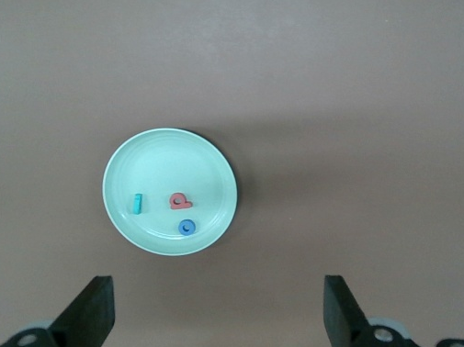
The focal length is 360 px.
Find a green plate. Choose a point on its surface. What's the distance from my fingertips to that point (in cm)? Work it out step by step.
Where the fingertips would meet: pixel (220, 283), depth ≈ 16.4 cm
Green plate: pixel (163, 162), depth ≈ 53.6 cm
Forward = object depth − fingertip depth = 53.6 − 16.4 = 37.2 cm
Right of the fingertips ≈ -10.9 cm
Down from the fingertips ≈ -4.1 cm
Distance = √(forward² + right² + down²) = √(37.2² + (-10.9)² + (-4.1)²) = 39.0 cm
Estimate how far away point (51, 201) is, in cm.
55.8
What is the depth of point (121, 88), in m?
0.518
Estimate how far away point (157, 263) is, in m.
0.577
